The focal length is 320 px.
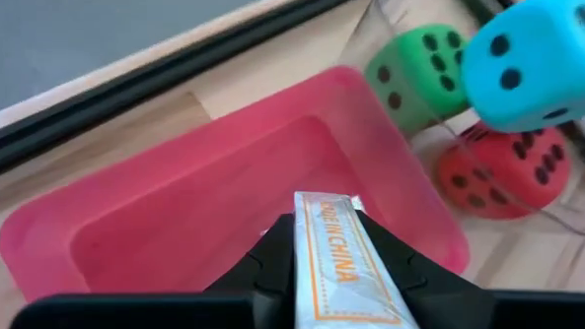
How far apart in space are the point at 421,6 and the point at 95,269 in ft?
1.484

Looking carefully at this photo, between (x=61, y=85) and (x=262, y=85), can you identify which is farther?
(x=262, y=85)

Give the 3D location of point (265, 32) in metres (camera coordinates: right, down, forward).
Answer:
(-0.025, -0.126, 0.304)

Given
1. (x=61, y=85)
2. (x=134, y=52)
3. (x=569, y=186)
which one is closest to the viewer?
(x=61, y=85)

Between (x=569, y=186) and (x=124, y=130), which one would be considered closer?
(x=124, y=130)

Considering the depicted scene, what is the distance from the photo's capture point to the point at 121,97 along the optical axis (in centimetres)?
23.8

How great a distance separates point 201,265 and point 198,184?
0.063m

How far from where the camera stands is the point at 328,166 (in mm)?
301

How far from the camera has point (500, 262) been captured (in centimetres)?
33.9

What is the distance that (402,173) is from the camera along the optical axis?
265 mm

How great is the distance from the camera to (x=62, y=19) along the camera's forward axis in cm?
25.2

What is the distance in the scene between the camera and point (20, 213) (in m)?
0.210

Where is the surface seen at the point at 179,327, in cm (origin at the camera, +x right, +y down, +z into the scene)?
(-1.3, 1.8, 3.6)

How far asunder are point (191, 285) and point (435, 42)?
0.279 meters

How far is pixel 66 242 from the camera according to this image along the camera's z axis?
0.699 feet

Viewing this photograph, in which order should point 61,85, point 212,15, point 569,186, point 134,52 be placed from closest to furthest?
point 61,85
point 134,52
point 212,15
point 569,186

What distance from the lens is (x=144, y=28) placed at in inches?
10.54

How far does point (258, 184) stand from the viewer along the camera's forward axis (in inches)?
10.73

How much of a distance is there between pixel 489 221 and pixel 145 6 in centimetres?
40.8

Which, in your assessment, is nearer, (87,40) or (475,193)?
(87,40)

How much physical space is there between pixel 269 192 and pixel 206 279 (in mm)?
85

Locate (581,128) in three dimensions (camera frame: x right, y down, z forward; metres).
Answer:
(0.391, -0.049, 0.429)

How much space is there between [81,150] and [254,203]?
135mm
